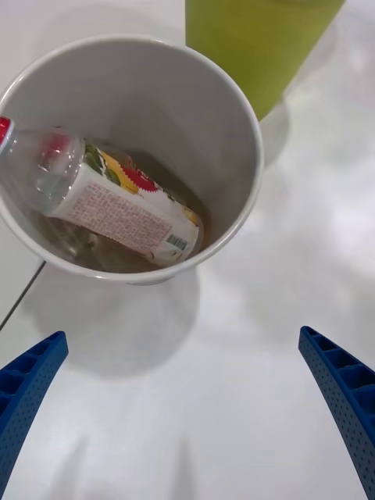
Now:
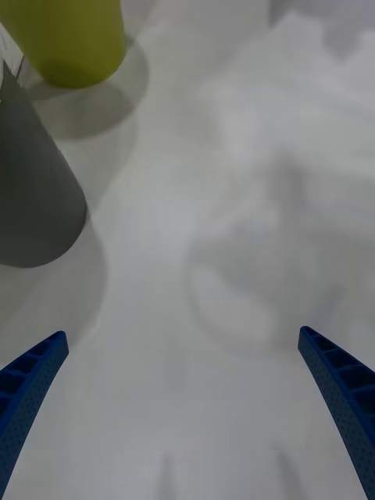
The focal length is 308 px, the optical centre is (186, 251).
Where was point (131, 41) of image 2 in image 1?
[281, 100]
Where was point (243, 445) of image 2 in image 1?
out of view
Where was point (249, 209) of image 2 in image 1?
[336, 307]
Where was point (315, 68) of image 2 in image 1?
out of view
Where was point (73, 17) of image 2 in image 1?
[262, 82]
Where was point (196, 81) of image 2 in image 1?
[326, 166]
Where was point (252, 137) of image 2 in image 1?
[358, 240]
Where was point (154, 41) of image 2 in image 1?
[300, 109]
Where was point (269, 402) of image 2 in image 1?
[301, 486]
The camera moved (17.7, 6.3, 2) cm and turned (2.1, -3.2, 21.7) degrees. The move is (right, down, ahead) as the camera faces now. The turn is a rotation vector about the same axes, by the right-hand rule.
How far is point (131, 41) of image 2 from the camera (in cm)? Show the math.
Match in image 1: (281, 100)
Lens distortion: small
Corrected for the turn = (281, 100) rotated by (-2.1, 3.2, -21.7) degrees = (237, 84)
Disparity in x = 237 - 131 = 106 px
Pixels from centre = 237 - 186 = 51 px
Depth = (focal length * move right - pixels from centre * move ahead) / disparity = (308 * 17.7 - 51 * 2) / 106 = (5451.6 - 102) / 106 = 5349.6 / 106 = 50.5 cm
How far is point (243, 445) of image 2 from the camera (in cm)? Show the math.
Match in image 1: out of view, so can't triangulate
Depth by eye ~ 33.8 cm
